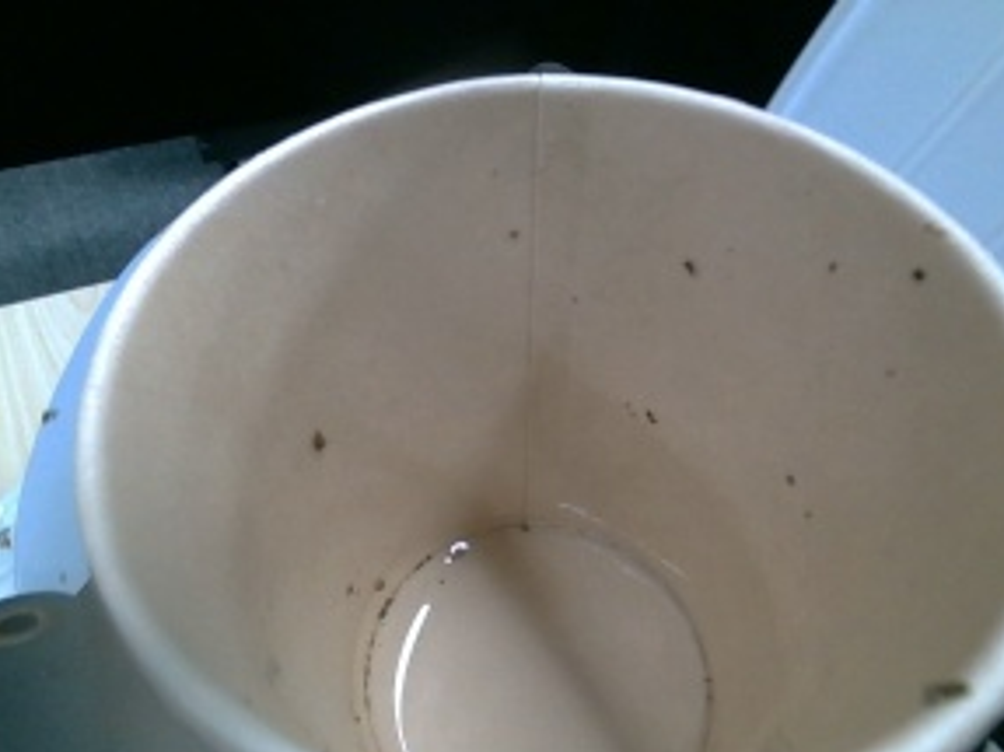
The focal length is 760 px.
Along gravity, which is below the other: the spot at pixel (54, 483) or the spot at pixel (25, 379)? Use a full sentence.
Of the spot at pixel (54, 483) and the spot at pixel (25, 379), the spot at pixel (25, 379) is lower.

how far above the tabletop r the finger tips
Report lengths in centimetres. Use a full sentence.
To bring its tips level with the tabletop, the hand must descend 30.8 centimetres.

